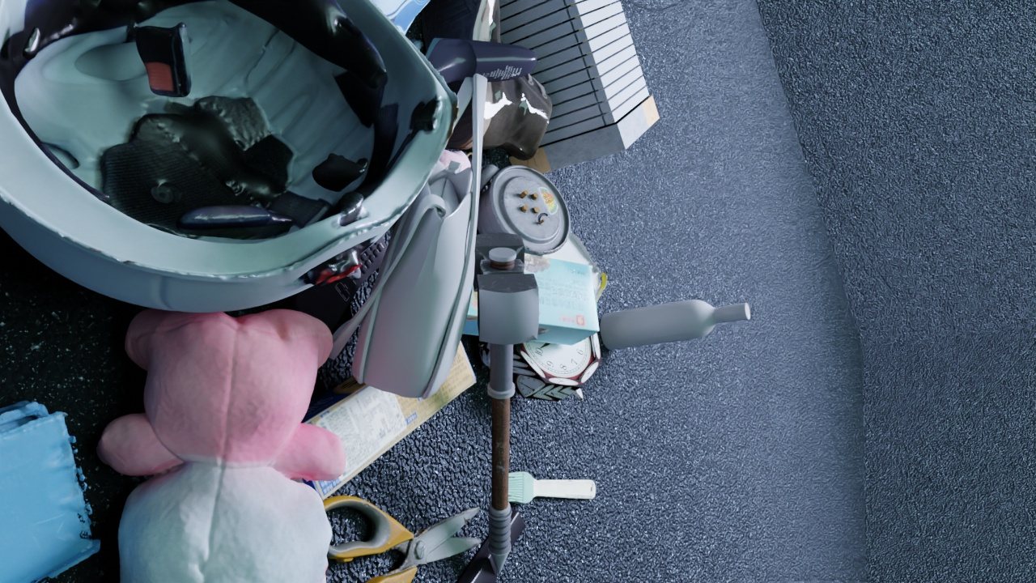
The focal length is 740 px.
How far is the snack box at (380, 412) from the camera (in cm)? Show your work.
Endpoints: (308, 484), (468, 359)
True size ≈ 16.2 cm
Size in pixels = sqrt((468 - 308)^2 + (484 - 359)^2) = 203 px
Depth = focal length * true size / size in pixels = 740 * 16.2 / 203 = 59.1 cm
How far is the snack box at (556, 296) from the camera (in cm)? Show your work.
Endpoints: (468, 310), (598, 323)
True size ≈ 12.9 cm
Size in pixels = sqrt((598 - 468)^2 + (323 - 310)^2) = 131 px
Depth = focal length * true size / size in pixels = 740 * 12.9 / 131 = 72.9 cm
